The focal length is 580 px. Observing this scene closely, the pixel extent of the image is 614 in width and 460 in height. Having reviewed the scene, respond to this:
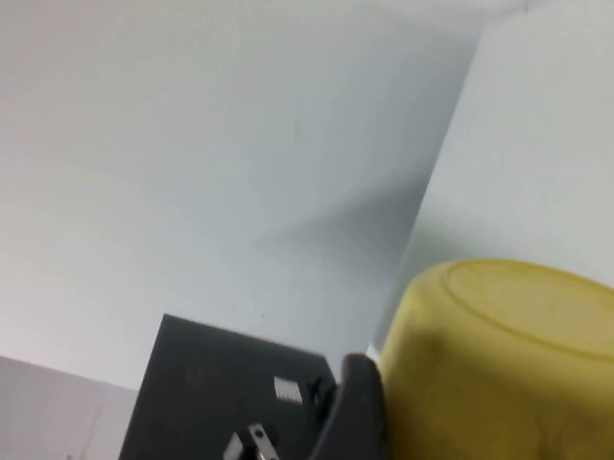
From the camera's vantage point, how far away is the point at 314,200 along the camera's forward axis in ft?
4.24

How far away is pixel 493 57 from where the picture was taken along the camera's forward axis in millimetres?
1024

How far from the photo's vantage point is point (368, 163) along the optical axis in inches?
50.45

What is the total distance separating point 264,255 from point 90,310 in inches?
15.91

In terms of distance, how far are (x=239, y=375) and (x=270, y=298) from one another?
45.1 centimetres

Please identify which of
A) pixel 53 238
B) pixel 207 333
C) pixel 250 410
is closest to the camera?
pixel 250 410

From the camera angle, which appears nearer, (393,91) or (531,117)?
(531,117)

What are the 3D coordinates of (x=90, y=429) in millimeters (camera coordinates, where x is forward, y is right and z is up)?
(1395, -499, -459)

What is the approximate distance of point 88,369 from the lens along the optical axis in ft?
4.38

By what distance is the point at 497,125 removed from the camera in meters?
0.94

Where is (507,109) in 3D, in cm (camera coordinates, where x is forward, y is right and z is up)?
(91.8, 32.7, 20.2)

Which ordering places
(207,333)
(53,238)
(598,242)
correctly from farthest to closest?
(53,238)
(207,333)
(598,242)

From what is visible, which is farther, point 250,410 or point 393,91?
point 393,91

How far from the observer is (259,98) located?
1230mm

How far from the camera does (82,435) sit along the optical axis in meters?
1.40

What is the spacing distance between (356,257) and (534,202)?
23.40 inches

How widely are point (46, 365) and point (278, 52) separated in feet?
2.84

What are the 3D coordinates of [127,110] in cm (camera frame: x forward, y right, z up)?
(120.0, -35.6, 26.3)

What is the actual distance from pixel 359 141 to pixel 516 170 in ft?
1.57

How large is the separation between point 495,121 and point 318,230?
486 millimetres

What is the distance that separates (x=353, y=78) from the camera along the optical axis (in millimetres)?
1236

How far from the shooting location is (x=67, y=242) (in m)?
1.25

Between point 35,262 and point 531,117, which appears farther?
point 35,262
